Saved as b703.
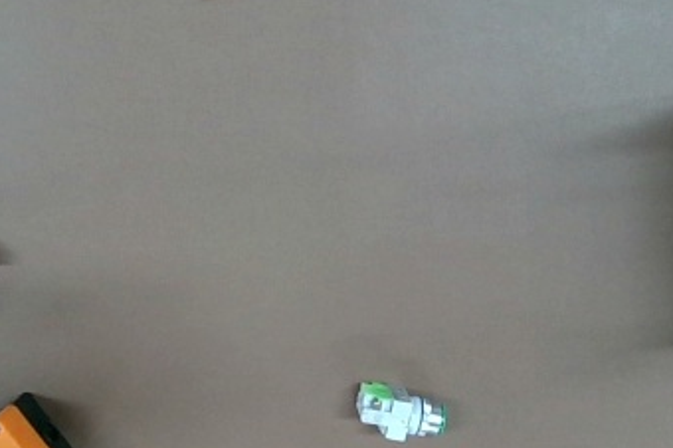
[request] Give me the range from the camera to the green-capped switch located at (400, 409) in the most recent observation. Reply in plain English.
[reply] The distance from the camera to the green-capped switch located at (400, 409) in the most recent observation comes out to 55.2 centimetres.
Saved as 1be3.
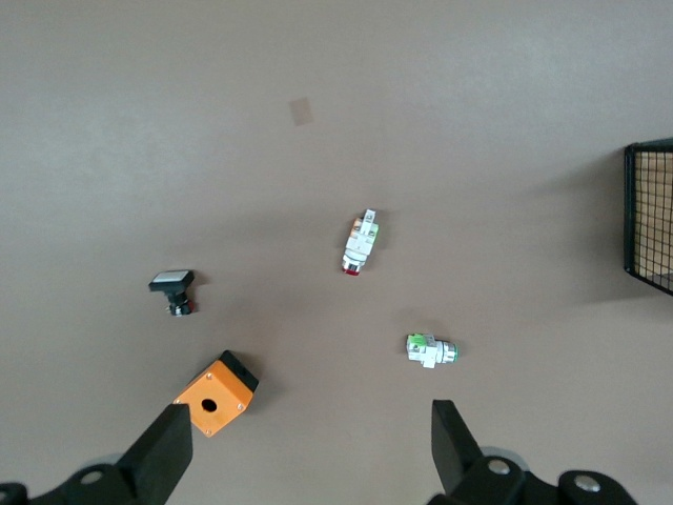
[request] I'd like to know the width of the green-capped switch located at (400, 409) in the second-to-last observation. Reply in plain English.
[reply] The estimated width of the green-capped switch located at (400, 409) in the second-to-last observation is 3.6 centimetres.
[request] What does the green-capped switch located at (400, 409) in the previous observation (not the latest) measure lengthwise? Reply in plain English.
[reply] Physically, the green-capped switch located at (400, 409) in the previous observation (not the latest) is about 6.9 centimetres in length.
